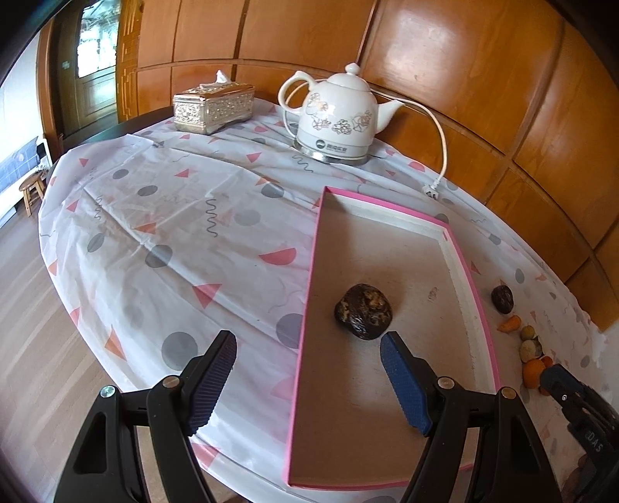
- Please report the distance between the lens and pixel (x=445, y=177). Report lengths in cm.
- 44.6 centimetres.
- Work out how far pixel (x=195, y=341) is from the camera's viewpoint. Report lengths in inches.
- The camera is 6.4 inches from pixel (x=195, y=341).
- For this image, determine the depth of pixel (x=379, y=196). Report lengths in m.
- Around 0.328 metres.
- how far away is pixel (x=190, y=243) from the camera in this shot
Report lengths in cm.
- Around 22.2 centimetres.
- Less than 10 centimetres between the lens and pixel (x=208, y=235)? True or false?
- False.
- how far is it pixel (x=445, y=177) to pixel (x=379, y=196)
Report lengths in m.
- Around 0.259 metres, point to point.
